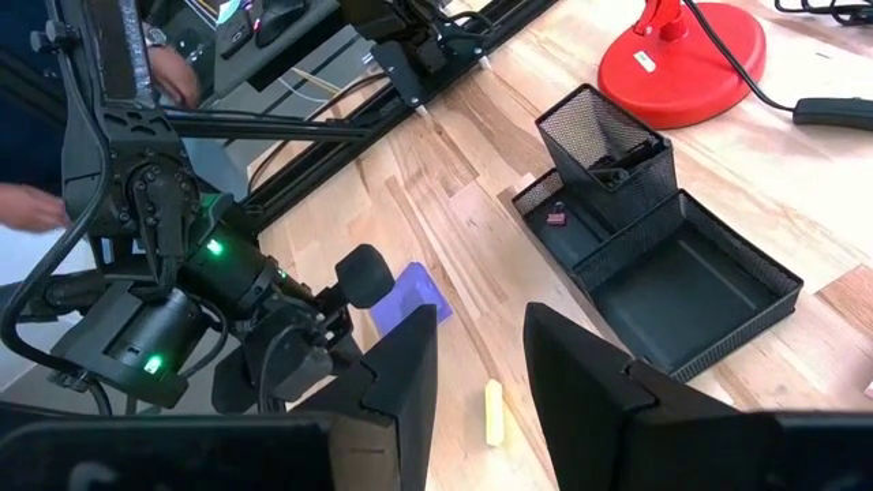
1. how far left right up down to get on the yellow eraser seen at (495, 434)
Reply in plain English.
The horizontal and vertical correction to target the yellow eraser seen at (495, 434) is 2.9 cm to the right and 20.8 cm down.
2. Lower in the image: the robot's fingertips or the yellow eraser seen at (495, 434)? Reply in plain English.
In the image, the yellow eraser seen at (495, 434) appears lower than the robot's fingertips.
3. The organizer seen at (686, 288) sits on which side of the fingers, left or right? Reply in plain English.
To reach the organizer seen at (686, 288), the hand has to go right.
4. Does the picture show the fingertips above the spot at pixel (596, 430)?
Yes.
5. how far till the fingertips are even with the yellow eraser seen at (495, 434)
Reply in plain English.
Depth-wise, along the approach, the yellow eraser seen at (495, 434) lies in front of the fingers by 18.0 cm.
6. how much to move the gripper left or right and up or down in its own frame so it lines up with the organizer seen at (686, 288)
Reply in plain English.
The in-plane displacement from the gripper axis to the organizer seen at (686, 288) amounts to 17.8 cm to the right and 9.7 cm down.
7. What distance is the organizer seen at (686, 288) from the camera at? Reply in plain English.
The distance from the camera to the organizer seen at (686, 288) comes out to 34.4 cm.
